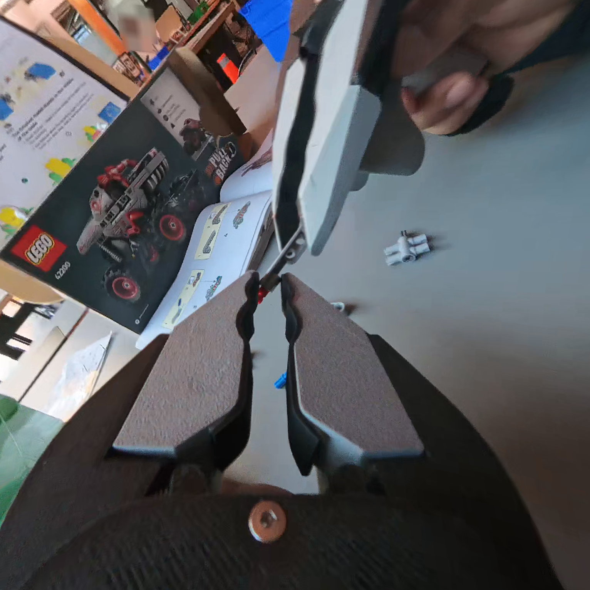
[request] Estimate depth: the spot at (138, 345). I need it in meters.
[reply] 0.317 meters.
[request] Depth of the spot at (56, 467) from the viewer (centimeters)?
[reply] 5.6 centimeters.
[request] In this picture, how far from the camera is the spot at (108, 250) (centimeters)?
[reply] 29.5 centimeters.
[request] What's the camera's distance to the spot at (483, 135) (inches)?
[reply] 8.5 inches.
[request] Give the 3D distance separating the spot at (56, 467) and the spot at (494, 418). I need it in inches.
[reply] 5.7 inches.
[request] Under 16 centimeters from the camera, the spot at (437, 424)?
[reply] Yes.
